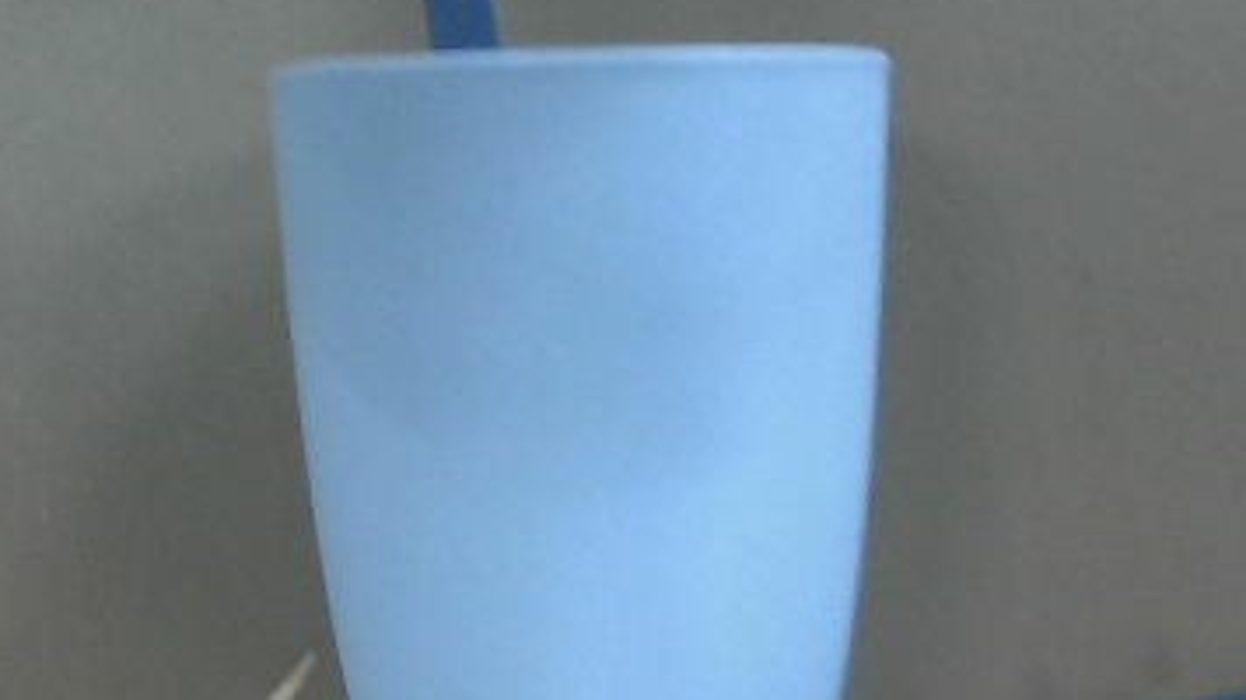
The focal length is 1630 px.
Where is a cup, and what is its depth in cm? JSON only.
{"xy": [586, 267], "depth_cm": 17.8}
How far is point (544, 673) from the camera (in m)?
0.186
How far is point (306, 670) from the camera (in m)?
0.241
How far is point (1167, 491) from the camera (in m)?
0.255
